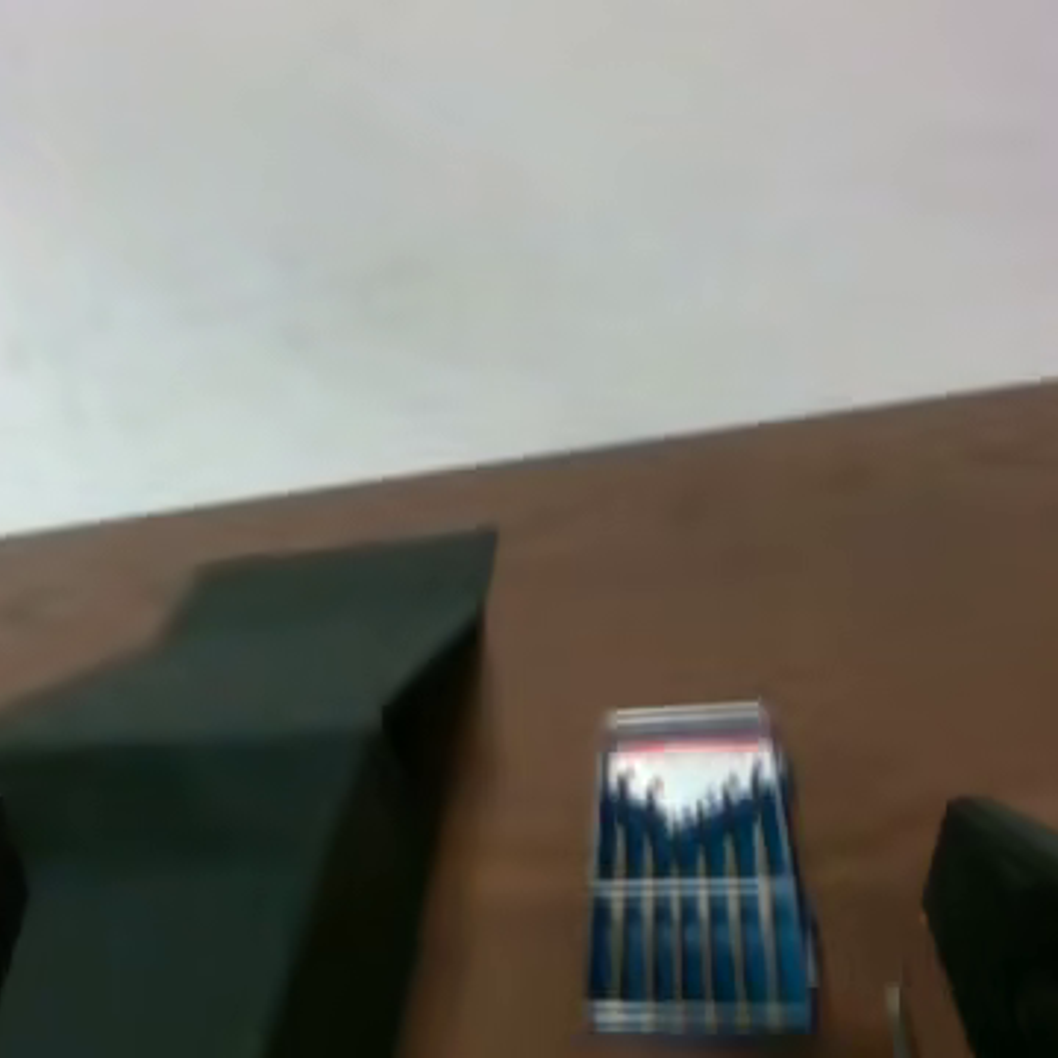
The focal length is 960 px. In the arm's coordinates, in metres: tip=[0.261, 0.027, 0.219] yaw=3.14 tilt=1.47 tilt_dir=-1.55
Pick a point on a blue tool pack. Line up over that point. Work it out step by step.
Blue tool pack: pixel (706, 865)
Spot straight below the gripper: below the image
Offset right in the image ≈ 0.031 m
Offset up in the image ≈ 0.167 m
Image right, in the arm's axes = (cos(yaw), sin(yaw)) = (cos(3.14), sin(3.14)) = (-1.000, 0.002)
Image up, in the arm's axes = (-sin(yaw), cos(yaw)) = (-0.002, -1.000)
Move = offset right · image right + offset up · image up = 0.031 · (-1.000, 0.002) + 0.167 · (-0.002, -1.000) = (-0.031, -0.167) m
New position = tip + move = (0.261, 0.027) + (-0.031, -0.167) = (0.230, -0.140) m
Distance to move = √((-0.031)² + (-0.167)²) = 0.170 m
Lined up before the move (within 0.02 m)? 0.170 ≥ 0.02, so no
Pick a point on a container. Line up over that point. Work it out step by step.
Container: pixel (213, 780)
Spot straight below the gripper: below the image
Offset right in the image ≈ -0.144 m
Offset up in the image ≈ 0.201 m
Image right, in the arm's axes = (cos(yaw), sin(yaw)) = (cos(3.14), sin(3.14)) = (-1.000, 0.002)
Image up, in the arm's axes = (-sin(yaw), cos(yaw)) = (-0.002, -1.000)
Move = offset right · image right + offset up · image up = -0.144 · (-1.000, 0.002) + 0.201 · (-0.002, -1.000) = (0.144, -0.201) m
New position = tip + move = (0.261, 0.027) + (0.144, -0.201) = (0.405, -0.174) m
Distance to move = √(0.144² + (-0.201)²) = 0.247 m
Lined up before the move (within 0.02 m)? 0.247 ≥ 0.02, so no
